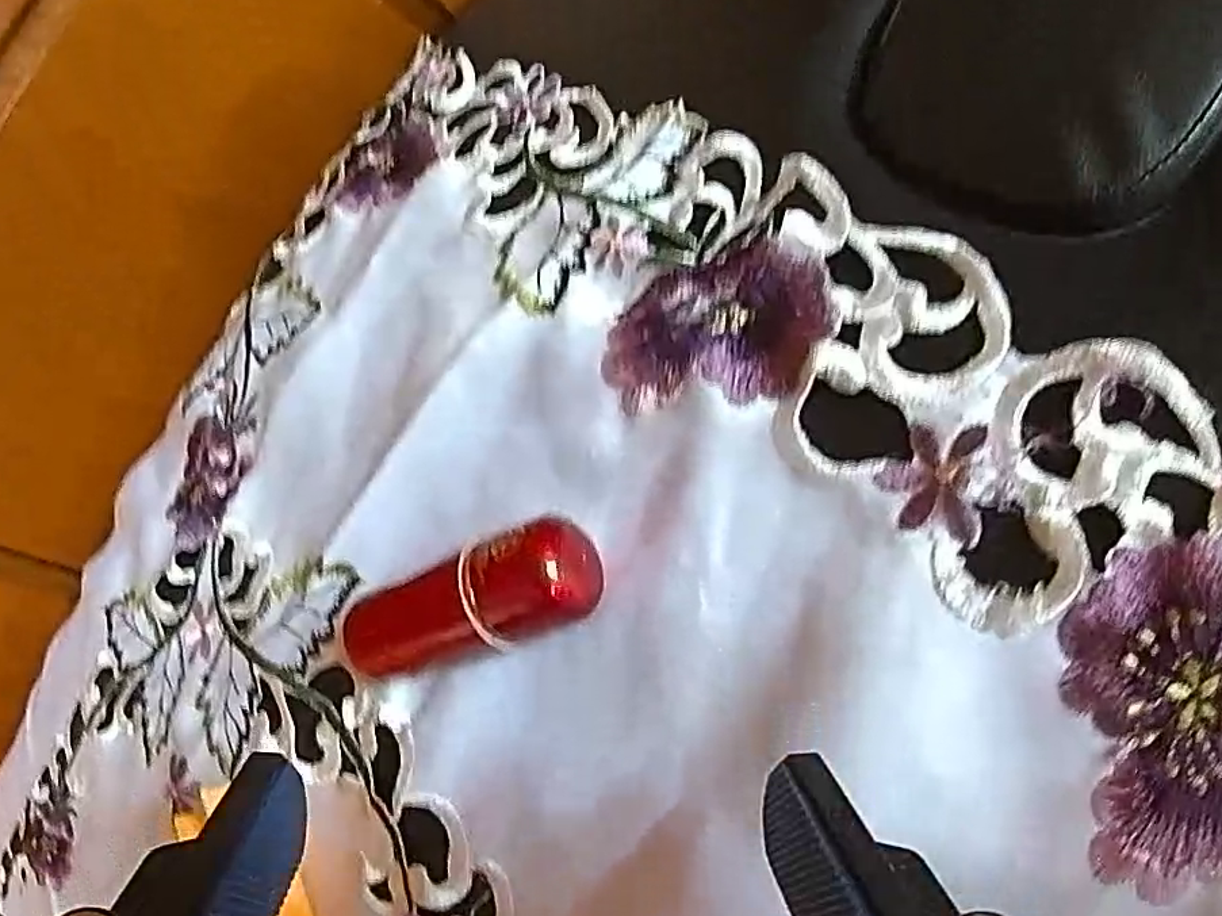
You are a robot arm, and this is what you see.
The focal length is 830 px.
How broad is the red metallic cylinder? about 23 millimeters
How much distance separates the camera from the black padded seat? about 151 millimeters
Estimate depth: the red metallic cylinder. about 187 millimeters
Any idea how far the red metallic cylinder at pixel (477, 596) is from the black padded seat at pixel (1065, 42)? about 207 millimeters
